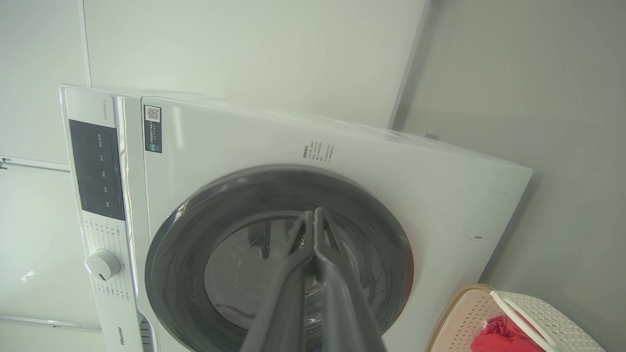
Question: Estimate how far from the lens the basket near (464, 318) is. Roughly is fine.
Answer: about 19 inches

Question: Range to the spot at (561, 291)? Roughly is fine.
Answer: about 16 inches

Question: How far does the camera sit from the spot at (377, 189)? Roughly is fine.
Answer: about 16 inches

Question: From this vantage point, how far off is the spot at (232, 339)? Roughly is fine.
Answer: about 19 inches

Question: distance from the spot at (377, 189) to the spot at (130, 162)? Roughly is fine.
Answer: about 15 inches

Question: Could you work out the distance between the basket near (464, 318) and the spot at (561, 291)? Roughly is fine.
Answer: about 7 inches

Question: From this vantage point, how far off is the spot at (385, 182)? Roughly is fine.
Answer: about 16 inches

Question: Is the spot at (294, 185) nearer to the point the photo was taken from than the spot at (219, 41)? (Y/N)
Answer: Y

